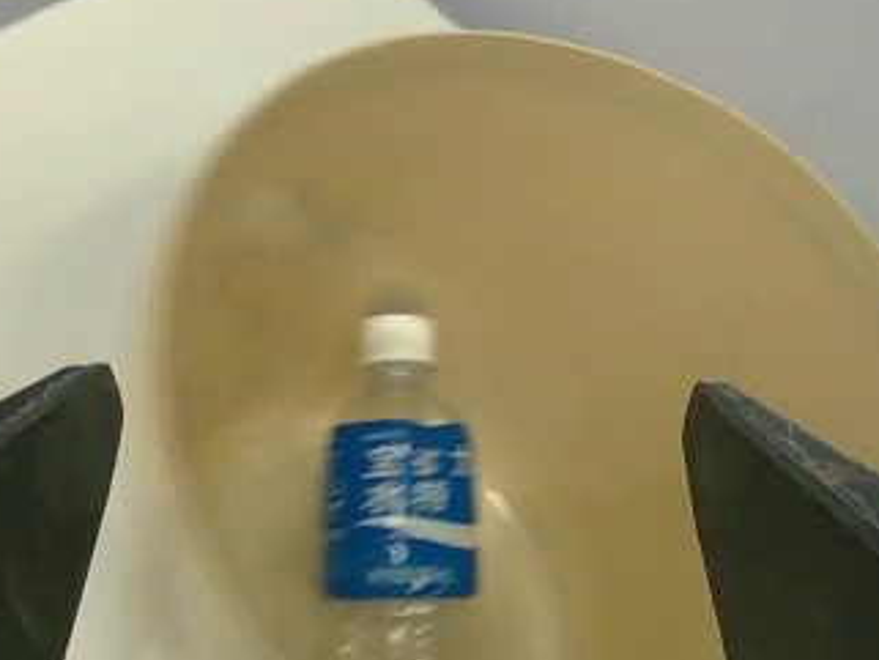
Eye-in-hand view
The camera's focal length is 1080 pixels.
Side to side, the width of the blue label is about 5.7 cm.
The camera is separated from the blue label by 40.4 cm.
